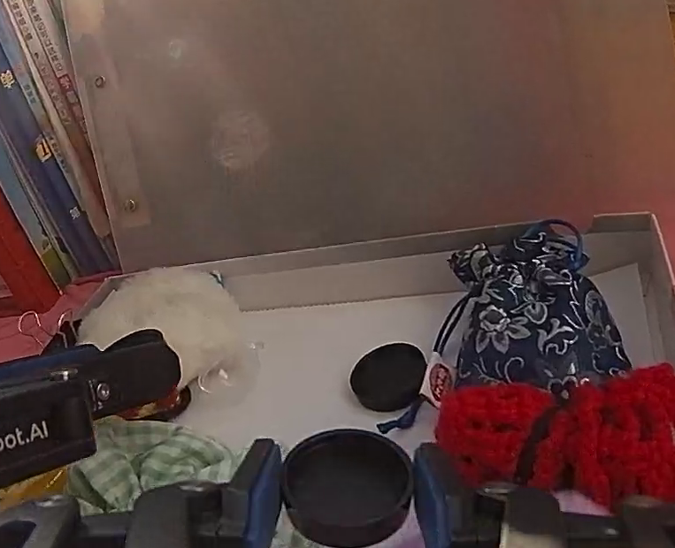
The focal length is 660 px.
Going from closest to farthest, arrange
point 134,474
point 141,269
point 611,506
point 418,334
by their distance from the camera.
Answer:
point 611,506, point 134,474, point 418,334, point 141,269

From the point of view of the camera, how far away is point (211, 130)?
0.35 metres

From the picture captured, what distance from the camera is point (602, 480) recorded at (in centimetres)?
16.7

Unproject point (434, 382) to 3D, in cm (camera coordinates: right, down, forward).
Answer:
(3.7, 4.1, 24.6)

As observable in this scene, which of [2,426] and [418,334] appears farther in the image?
[418,334]

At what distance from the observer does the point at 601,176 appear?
287 mm

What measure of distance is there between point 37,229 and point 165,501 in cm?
38.5

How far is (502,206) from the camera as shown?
1.034ft

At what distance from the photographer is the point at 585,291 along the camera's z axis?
23.9 cm

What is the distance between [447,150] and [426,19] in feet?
0.21

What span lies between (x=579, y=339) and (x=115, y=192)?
272mm

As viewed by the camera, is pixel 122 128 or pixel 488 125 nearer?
pixel 488 125

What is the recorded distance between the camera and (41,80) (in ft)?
1.21

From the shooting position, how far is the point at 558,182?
0.978 ft

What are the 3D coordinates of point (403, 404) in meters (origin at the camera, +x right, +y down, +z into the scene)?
(0.027, 0.053, 0.263)

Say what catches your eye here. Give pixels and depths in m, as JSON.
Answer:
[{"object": "open grey box", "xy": [668, 302], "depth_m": 0.229}]

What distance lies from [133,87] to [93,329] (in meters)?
0.14

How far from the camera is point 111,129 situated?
35.7 centimetres
